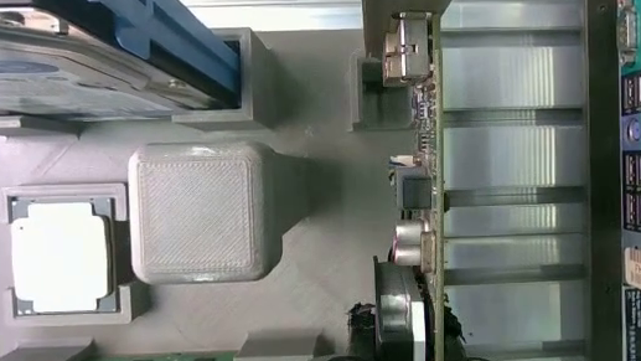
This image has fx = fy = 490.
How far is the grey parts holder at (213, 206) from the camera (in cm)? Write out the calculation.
Actual size ≈ 2.8 cm
Edge pixels: (216, 143), (220, 282)
Size in the image = √((220 - 216)² + (282 - 143)²) = 139 px
Distance from the camera = focal length × actual size / size in the image = 490 × 2.8 / 139 = 9.9 cm
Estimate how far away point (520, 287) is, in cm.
25.1
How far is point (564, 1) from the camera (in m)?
0.246
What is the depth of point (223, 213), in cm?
9.8
